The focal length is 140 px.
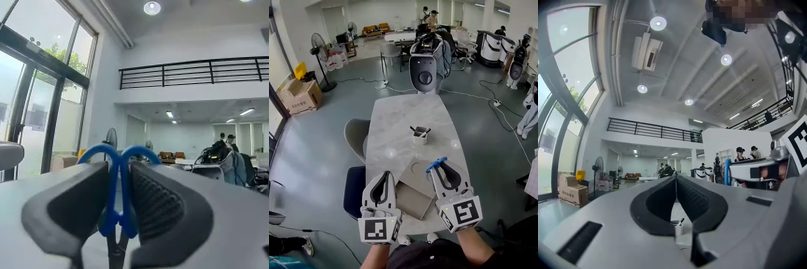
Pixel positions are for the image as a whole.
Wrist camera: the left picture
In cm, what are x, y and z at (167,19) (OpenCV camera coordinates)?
(133.7, -412.3, 400.2)

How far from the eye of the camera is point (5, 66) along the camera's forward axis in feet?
5.184

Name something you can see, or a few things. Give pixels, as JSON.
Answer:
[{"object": "scissors", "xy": [115, 205]}]

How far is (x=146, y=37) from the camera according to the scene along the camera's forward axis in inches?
171.20

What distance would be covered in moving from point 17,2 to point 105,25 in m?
2.770

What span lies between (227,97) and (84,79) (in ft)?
12.888

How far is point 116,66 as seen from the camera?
443.6cm

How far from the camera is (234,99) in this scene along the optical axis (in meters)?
3.382

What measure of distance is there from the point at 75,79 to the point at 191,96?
10.410 ft

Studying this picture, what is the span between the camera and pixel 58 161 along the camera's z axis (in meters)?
2.628

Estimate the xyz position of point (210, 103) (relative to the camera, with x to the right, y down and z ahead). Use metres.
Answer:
(2.328, -0.848, 3.986)

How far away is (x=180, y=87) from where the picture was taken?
12.666 ft

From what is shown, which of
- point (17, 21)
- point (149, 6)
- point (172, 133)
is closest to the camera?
point (17, 21)

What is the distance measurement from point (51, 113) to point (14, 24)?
191.0 cm

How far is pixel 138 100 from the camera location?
14.169 ft

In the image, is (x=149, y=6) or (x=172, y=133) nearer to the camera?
(x=149, y=6)

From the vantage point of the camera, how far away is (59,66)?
258.0cm

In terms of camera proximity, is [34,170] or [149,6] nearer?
[34,170]
